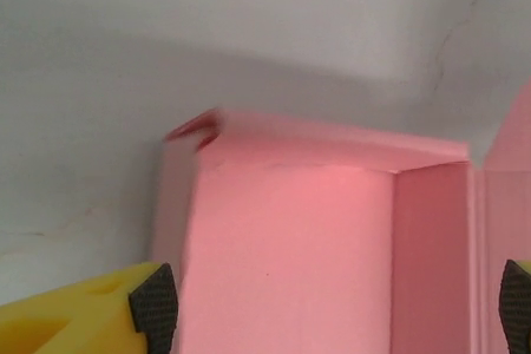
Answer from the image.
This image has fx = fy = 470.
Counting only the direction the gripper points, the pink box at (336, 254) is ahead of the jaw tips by seven centimetres.
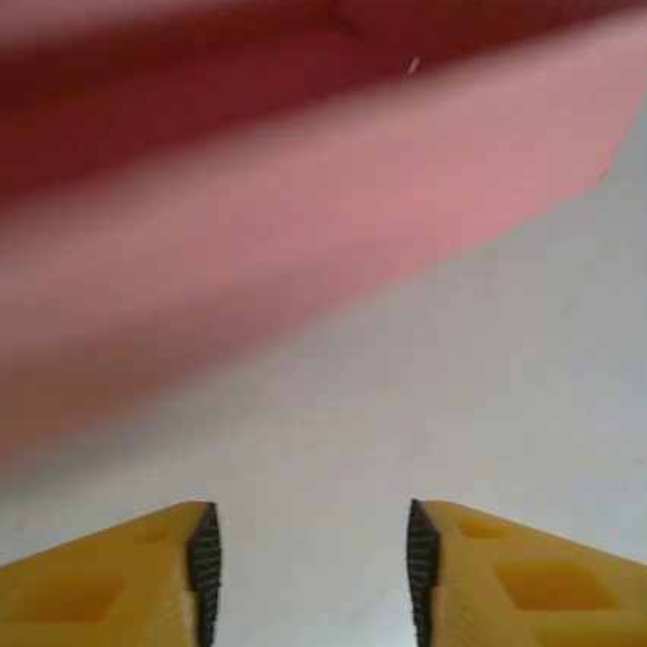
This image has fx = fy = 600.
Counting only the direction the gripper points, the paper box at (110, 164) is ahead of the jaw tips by nine centimetres.
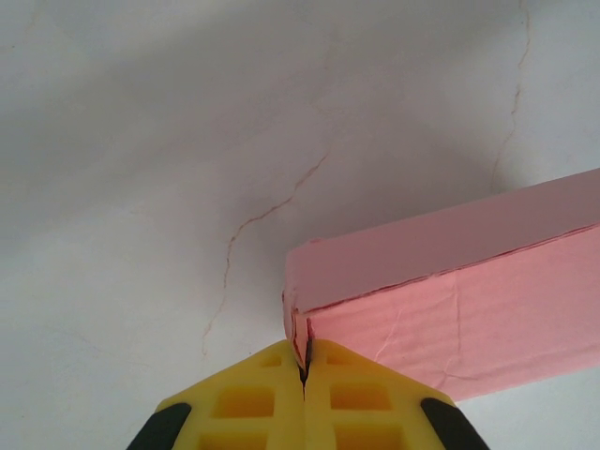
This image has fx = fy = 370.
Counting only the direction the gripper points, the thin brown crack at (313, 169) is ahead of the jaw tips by thirteen centimetres.
